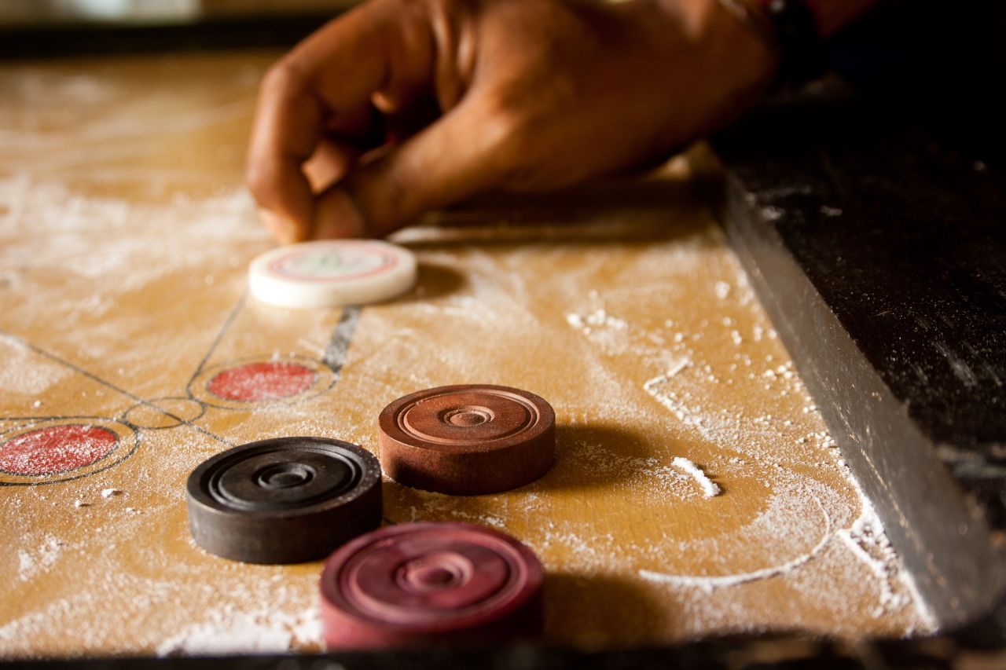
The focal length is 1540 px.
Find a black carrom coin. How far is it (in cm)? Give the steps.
Pixel: (284, 500)
Endpoints: (189, 512), (378, 486)
Apparent span = √((378 - 189)² + (512 - 486)²) = 191 px
True span ≈ 3.1 cm
Depth = focal length · true span / apparent span = 1540 · 3.1 / 191 = 25.0 cm
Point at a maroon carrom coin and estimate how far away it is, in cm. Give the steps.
Pixel: (430, 588)
Endpoints: (321, 593), (541, 583)
Apparent span = √((541 - 321)² + (593 - 583)²) = 220 px
True span ≈ 3.2 cm
Depth = focal length · true span / apparent span = 1540 · 3.2 / 220 = 22.4 cm
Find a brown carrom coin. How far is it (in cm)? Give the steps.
Pixel: (468, 439)
Endpoints: (381, 441), (554, 434)
Apparent span = √((554 - 381)² + (441 - 434)²) = 173 px
True span ≈ 3.0 cm
Depth = focal length · true span / apparent span = 1540 · 3.0 / 173 = 26.7 cm
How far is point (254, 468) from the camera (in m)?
0.257
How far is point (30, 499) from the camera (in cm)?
26.9
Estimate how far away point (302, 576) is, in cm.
24.1
